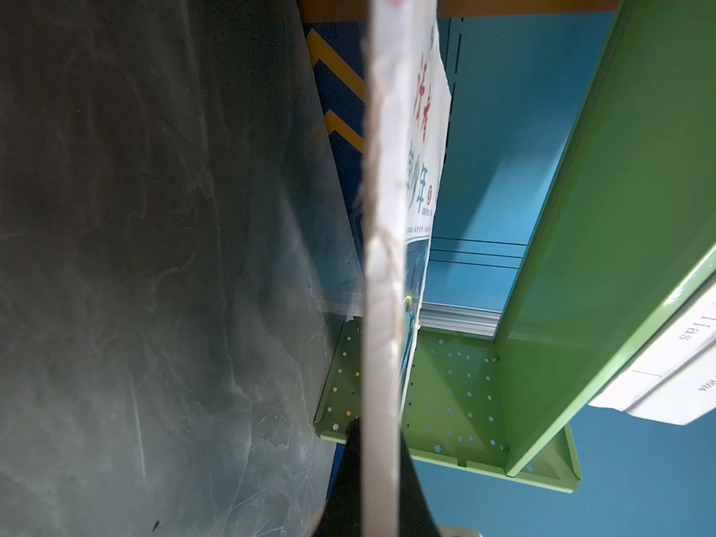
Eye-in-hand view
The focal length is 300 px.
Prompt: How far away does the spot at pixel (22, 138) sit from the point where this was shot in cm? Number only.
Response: 11.0

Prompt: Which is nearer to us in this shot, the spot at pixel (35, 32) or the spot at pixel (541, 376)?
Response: spot at pixel (35, 32)

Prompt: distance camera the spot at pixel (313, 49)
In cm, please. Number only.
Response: 31.0

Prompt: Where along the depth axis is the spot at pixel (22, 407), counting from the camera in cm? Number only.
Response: 11.9

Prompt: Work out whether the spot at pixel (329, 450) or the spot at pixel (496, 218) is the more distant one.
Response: spot at pixel (329, 450)

